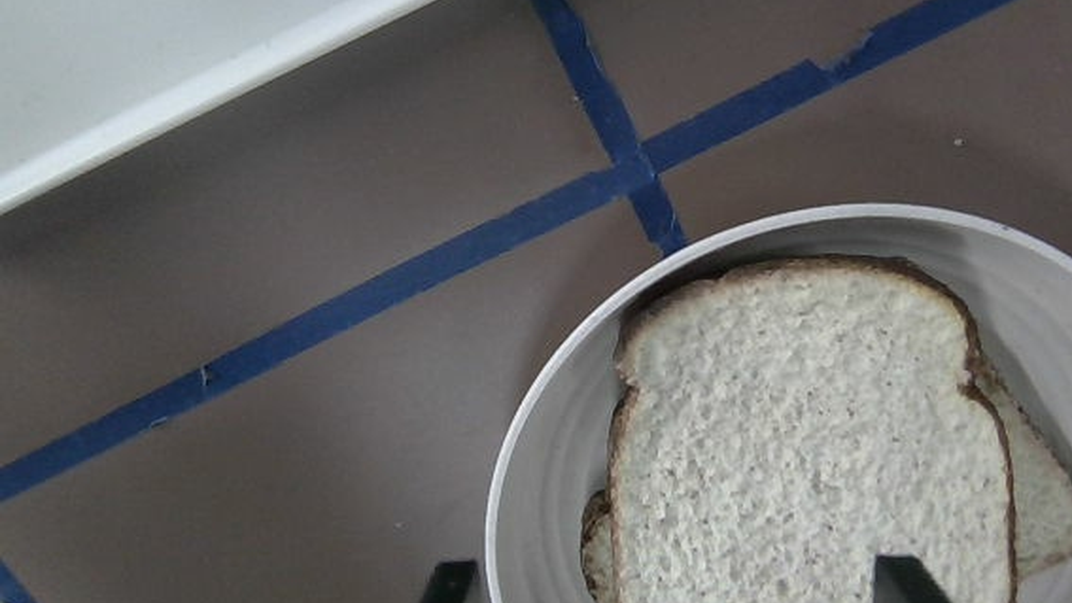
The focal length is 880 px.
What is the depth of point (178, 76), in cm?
22.9
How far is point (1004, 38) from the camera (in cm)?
22.9
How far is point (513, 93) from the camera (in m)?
0.23
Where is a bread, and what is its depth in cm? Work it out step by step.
Location: (804, 431)
Opposite edges: (611, 502), (1009, 489)
Span in pixels = sqrt((1009 - 611)**2 + (502 - 489)**2) = 398 px
Real span ~ 10.0 cm
Distance = focal length * real span / span in pixels = 880 * 10.0 / 398 = 22.1 cm
